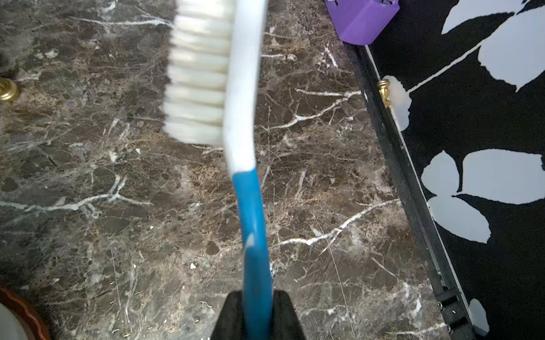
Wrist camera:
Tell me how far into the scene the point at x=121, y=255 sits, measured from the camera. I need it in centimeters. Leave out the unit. 24.7
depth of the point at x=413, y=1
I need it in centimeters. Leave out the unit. 37.6
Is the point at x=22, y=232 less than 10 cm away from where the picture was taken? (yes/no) No.
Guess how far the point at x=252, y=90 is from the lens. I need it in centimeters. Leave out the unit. 8.2
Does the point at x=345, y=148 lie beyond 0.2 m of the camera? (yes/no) Yes.
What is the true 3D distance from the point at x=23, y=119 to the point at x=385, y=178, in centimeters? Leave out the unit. 49.8
